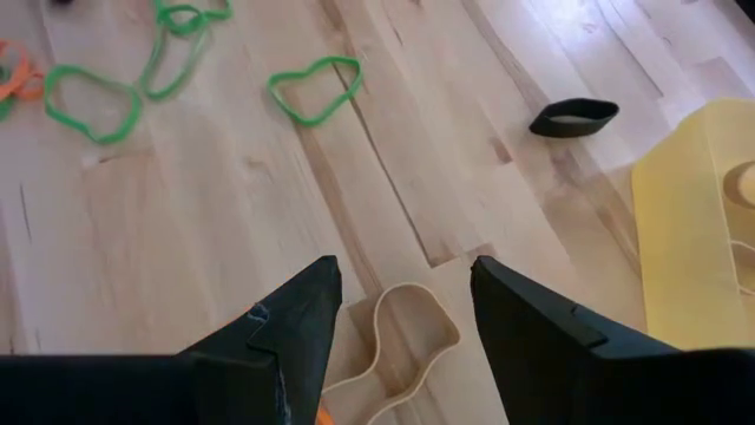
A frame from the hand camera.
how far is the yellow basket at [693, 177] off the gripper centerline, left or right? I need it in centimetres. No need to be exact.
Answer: right by 17 centimetres
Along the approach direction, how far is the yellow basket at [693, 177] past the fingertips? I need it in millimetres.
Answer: ~118 millimetres
